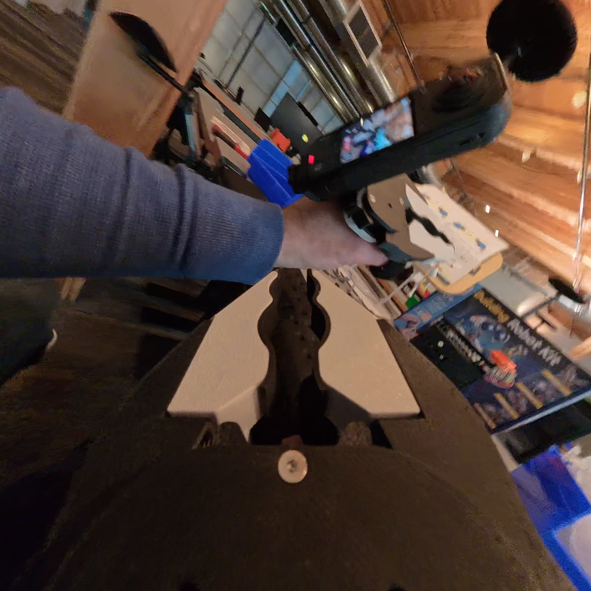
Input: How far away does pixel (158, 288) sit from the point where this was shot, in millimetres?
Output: 1206 mm.
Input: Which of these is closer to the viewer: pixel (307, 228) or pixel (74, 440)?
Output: Pixel (307, 228).
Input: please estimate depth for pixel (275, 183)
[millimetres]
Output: 643 mm.
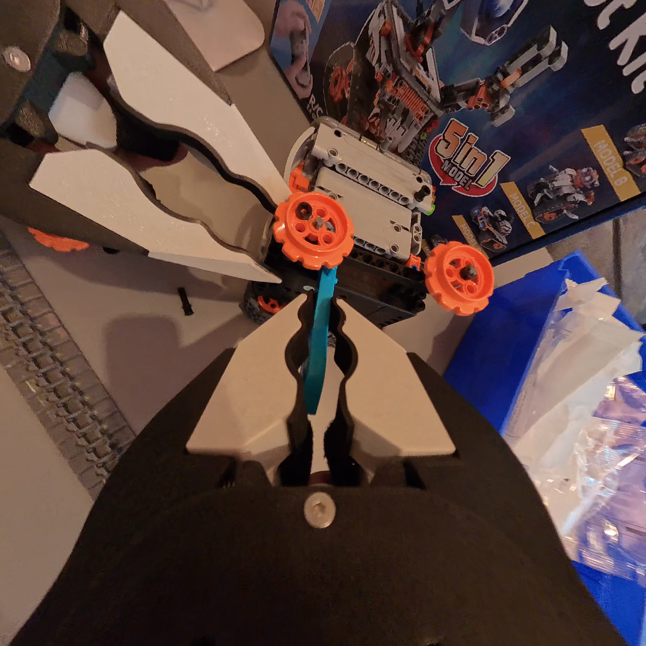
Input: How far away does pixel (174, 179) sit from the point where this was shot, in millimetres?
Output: 242 mm.
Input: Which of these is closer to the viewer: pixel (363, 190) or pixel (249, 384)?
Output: Pixel (249, 384).
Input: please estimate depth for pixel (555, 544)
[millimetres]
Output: 49 mm.
